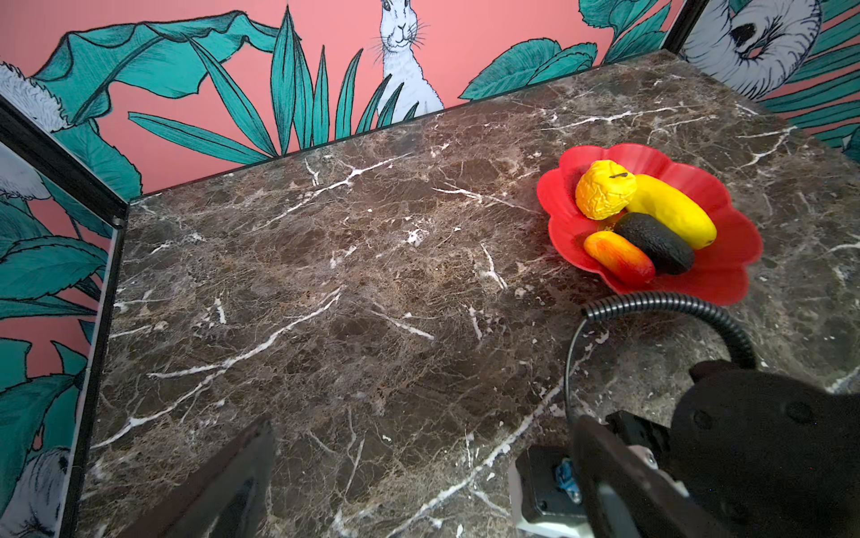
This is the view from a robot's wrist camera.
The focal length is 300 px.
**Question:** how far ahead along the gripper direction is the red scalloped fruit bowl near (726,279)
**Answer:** Looks like 22.5 centimetres.

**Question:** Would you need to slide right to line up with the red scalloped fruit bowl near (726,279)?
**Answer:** yes

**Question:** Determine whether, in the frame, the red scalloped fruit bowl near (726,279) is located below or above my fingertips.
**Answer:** The red scalloped fruit bowl near (726,279) appears above the fingertips in the frame.

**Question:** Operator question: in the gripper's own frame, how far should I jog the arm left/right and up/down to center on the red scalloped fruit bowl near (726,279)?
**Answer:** It's 34.0 centimetres to the right and 7.9 centimetres down.

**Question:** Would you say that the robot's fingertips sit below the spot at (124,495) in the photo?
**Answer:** No.

